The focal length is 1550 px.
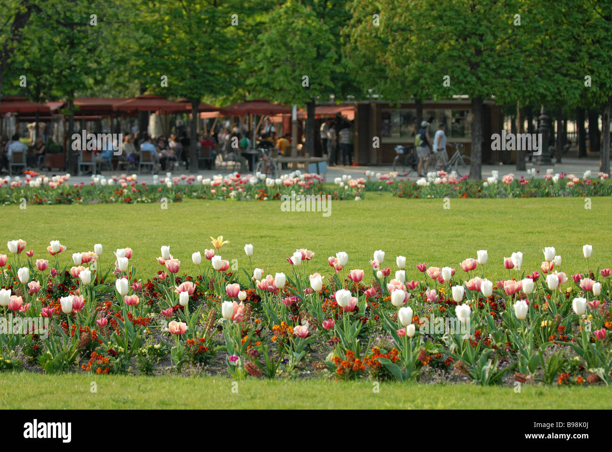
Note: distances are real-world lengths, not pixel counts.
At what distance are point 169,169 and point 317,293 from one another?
48427 millimetres

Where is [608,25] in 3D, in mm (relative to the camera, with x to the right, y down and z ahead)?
(9235, -6121, 47281)

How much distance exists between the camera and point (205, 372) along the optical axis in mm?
10273

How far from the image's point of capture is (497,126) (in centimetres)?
7162

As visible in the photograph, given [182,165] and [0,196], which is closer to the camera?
[0,196]

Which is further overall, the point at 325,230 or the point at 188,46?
the point at 188,46

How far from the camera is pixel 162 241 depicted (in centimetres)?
2150

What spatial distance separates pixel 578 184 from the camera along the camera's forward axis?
34000 mm

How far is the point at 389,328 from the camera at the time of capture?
10547 mm

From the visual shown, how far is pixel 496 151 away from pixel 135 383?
6262 cm

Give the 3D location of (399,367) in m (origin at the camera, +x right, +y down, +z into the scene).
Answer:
(0.59, 0.88, 9.73)

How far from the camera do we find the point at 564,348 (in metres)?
10.8

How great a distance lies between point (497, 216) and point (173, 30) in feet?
101

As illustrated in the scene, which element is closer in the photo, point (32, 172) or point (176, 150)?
point (32, 172)

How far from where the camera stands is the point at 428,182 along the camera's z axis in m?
34.6

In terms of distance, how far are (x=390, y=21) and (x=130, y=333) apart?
3744 centimetres

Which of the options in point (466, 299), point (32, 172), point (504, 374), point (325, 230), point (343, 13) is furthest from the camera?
point (343, 13)

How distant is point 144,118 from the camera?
68.6 m

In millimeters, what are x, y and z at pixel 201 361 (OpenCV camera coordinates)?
(-707, 921, 10516)

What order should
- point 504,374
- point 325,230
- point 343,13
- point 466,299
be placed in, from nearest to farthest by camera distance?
point 504,374, point 466,299, point 325,230, point 343,13

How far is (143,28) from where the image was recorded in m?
53.8

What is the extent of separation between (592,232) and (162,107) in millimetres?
37381

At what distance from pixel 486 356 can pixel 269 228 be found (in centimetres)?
1475
